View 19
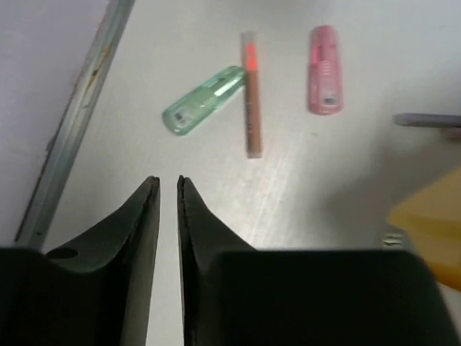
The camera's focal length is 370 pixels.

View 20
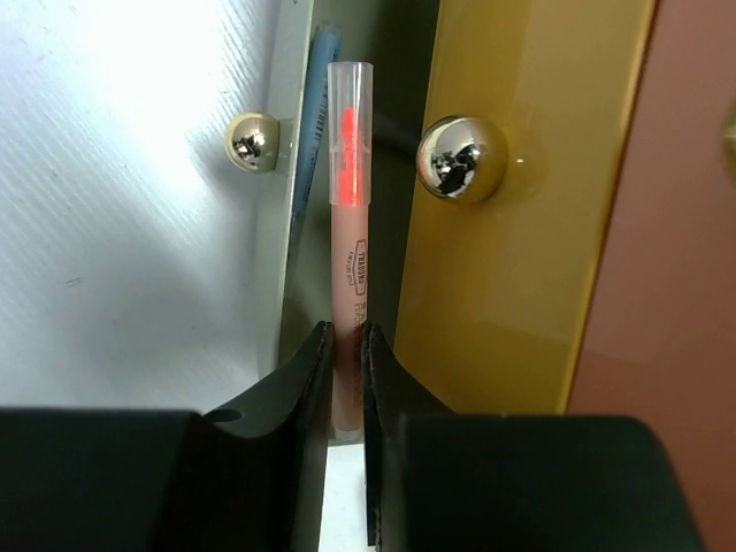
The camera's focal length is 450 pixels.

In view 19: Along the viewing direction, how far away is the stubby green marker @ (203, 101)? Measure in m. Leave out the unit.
0.344
